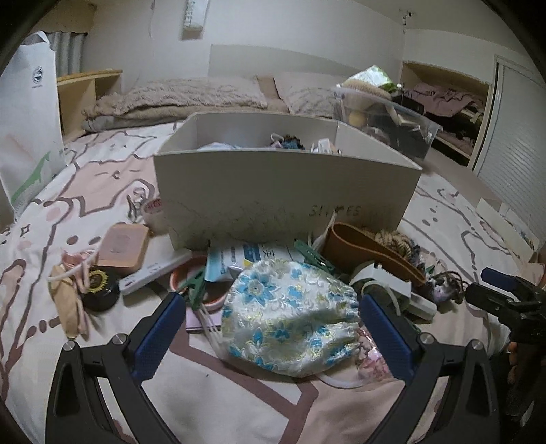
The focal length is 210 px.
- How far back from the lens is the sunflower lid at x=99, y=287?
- 14.7cm.
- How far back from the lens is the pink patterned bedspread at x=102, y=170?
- 35.6cm.
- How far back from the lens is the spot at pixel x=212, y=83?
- 76.1cm.
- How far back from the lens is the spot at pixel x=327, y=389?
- 12.2cm.
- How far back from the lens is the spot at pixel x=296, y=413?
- 10.7cm.
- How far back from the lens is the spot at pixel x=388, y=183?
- 21.3cm.
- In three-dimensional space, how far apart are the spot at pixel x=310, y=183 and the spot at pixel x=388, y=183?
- 10.1cm.
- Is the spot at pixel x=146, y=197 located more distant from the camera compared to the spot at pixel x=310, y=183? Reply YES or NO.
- YES.
